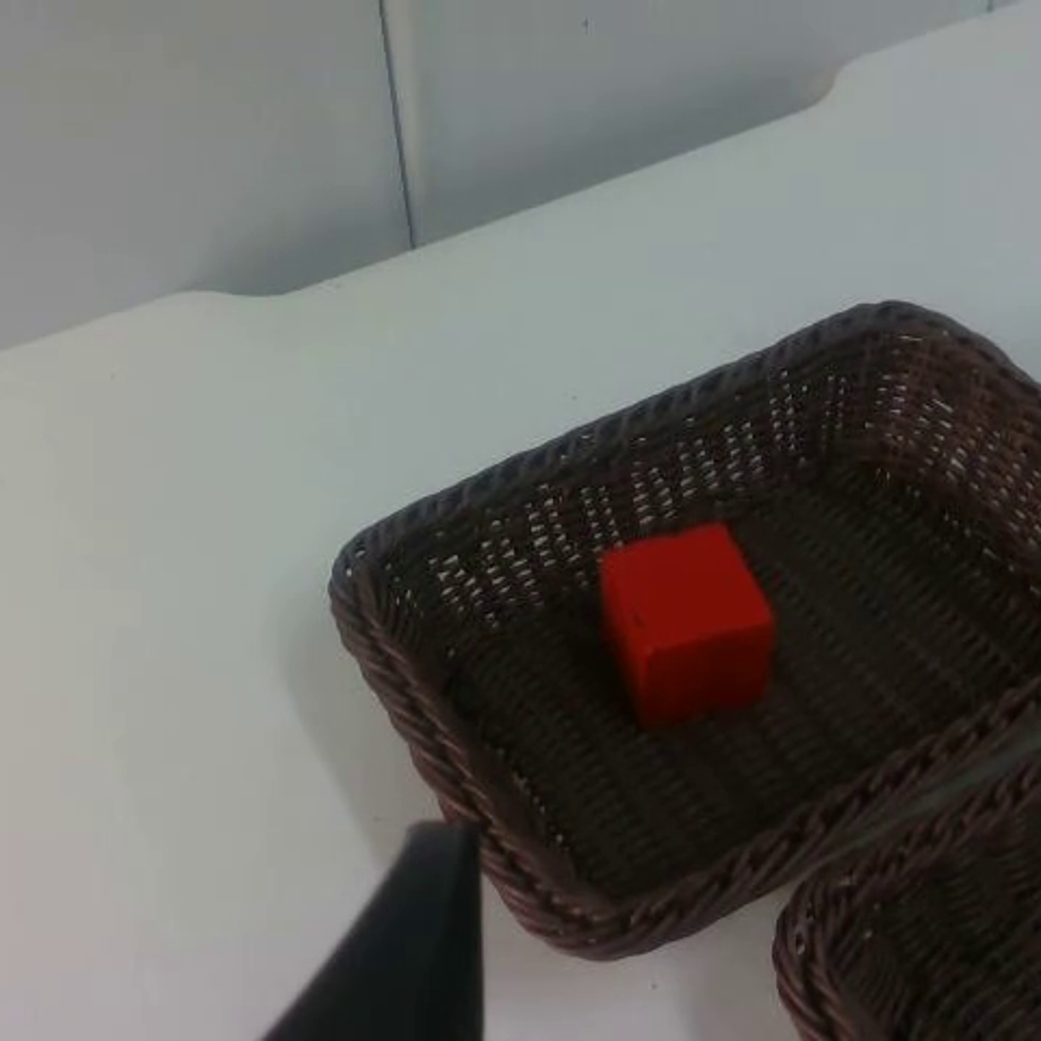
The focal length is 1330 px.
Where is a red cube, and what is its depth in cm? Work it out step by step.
Pixel: (690, 623)
Edge pixels: (667, 535), (711, 708)
Apparent span = √((711 - 667)² + (708 - 535)²) = 179 px
Real span ≈ 6.7 cm
Distance from the camera = focal length · real span / apparent span = 1330 · 6.7 / 179 = 49.8 cm
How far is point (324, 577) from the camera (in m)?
0.58
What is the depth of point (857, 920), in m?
0.41
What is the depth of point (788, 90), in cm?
82.0
